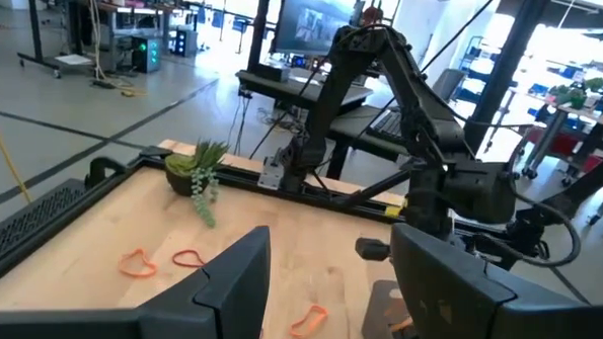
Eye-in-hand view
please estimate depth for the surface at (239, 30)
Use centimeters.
approximately 496.6 cm
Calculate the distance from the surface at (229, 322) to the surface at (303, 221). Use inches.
approximately 26.4 in
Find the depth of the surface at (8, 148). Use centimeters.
approximately 217.9 cm
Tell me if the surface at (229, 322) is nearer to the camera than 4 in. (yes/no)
yes
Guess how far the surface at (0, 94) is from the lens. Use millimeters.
approximately 2879 mm
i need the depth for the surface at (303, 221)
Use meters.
approximately 0.730 m
